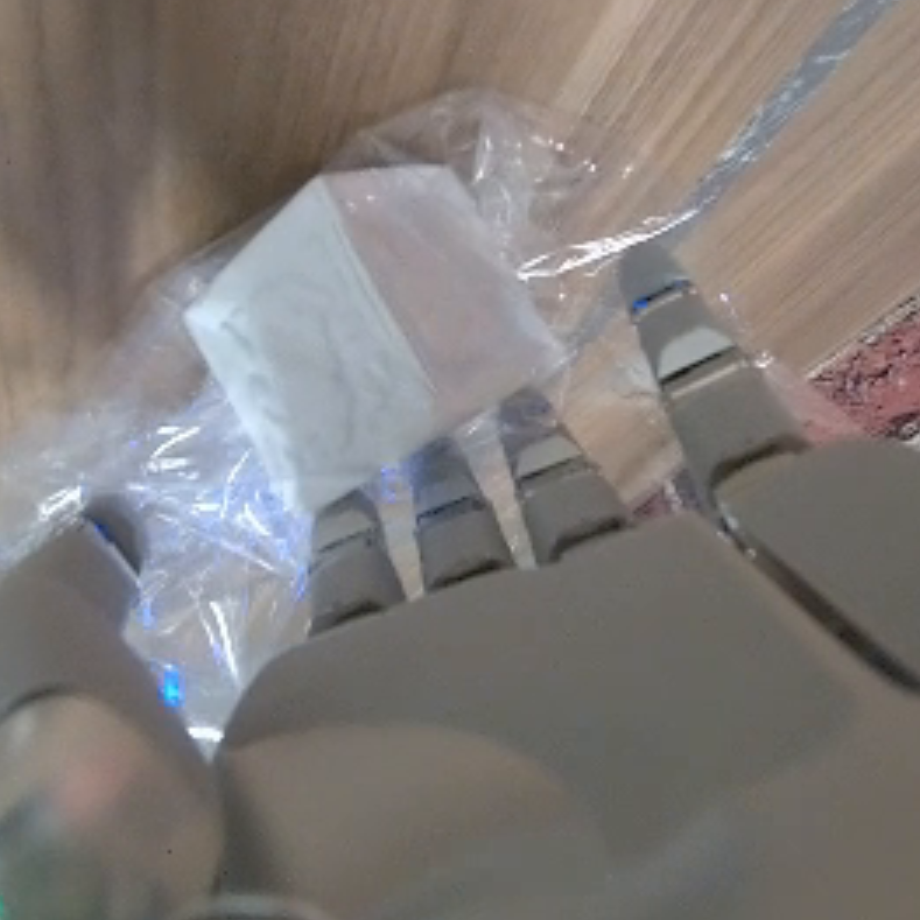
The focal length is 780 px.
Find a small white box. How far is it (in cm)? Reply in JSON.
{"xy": [337, 334], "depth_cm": 11.4}
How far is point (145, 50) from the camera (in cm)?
10.7
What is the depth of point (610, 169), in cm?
15.6
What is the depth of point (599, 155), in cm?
15.1
